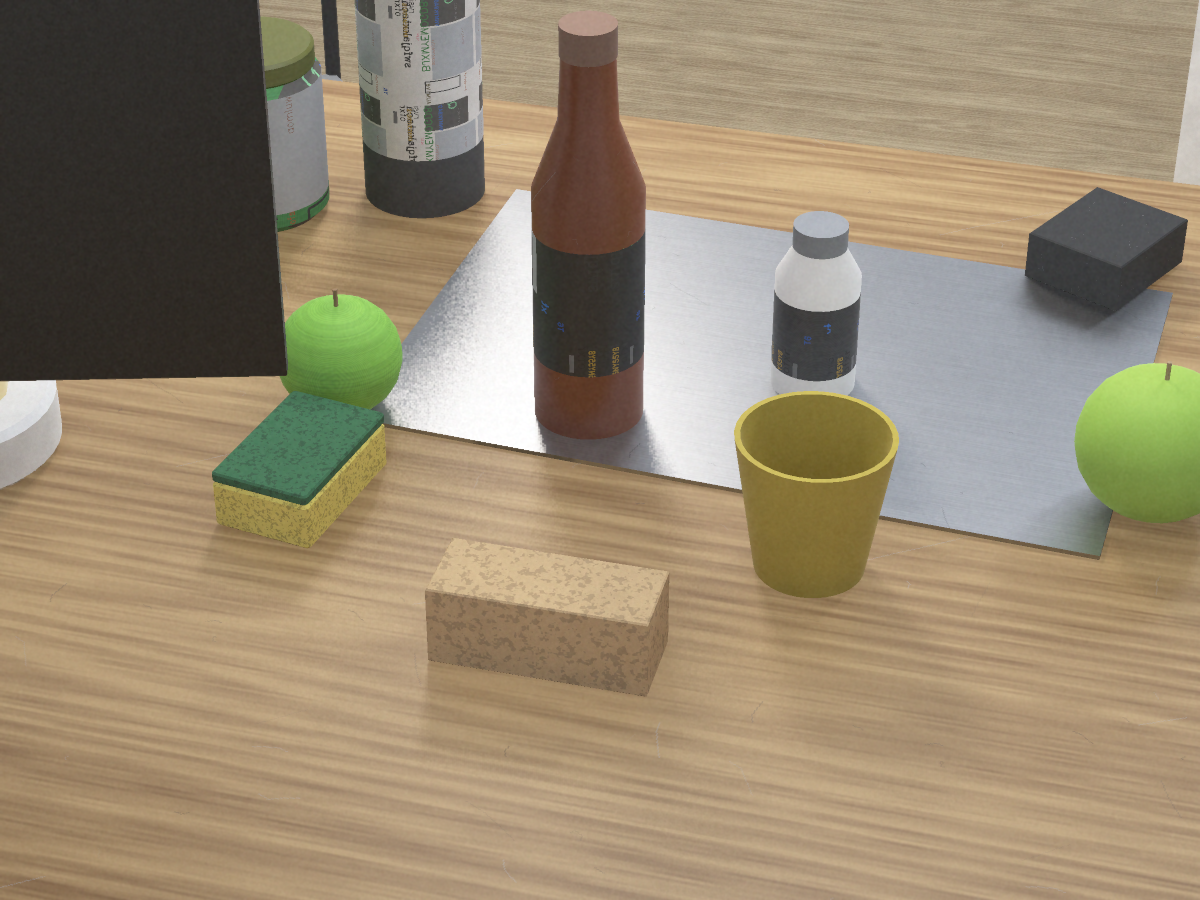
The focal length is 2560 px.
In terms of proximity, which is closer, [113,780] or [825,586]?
[113,780]

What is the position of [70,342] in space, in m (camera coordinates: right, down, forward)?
(-0.242, -0.049, 1.167)

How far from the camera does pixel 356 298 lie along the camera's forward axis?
138.9cm

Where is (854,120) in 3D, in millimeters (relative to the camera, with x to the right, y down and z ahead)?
(348, -450, 3496)

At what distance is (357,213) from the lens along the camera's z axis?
159.9 cm

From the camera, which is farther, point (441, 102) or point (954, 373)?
point (441, 102)

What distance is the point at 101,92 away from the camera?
1.098 m

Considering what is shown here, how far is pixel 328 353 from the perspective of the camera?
53.61 inches

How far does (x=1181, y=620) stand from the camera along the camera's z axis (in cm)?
125.8

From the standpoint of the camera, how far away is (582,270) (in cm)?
132.6

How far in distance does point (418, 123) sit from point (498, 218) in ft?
0.260

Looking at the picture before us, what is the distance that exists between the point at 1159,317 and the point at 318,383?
0.494m

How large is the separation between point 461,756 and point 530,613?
0.075 metres

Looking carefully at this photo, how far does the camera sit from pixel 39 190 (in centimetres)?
112.3

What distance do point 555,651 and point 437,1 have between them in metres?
0.480

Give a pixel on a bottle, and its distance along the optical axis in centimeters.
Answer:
[816,309], 138.0 centimeters

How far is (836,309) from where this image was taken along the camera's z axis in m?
1.382
